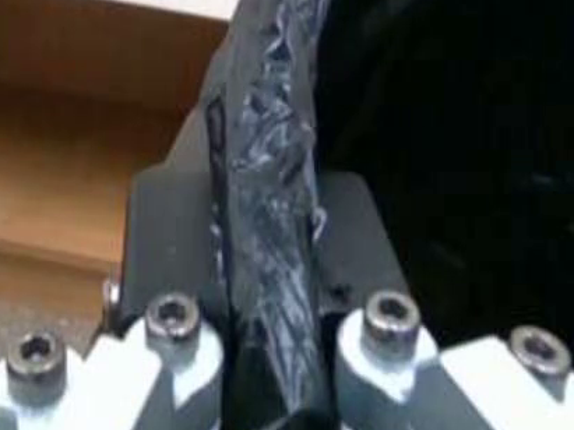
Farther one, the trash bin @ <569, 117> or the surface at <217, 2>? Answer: the surface at <217, 2>
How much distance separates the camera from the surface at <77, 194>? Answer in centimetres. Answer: about 75.9 cm
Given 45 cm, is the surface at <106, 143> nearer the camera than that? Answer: no
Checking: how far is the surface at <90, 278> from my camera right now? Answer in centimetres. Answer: about 70.2 cm
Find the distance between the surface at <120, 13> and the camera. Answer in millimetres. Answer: about 891 mm
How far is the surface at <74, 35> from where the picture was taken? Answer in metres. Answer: about 0.908 m
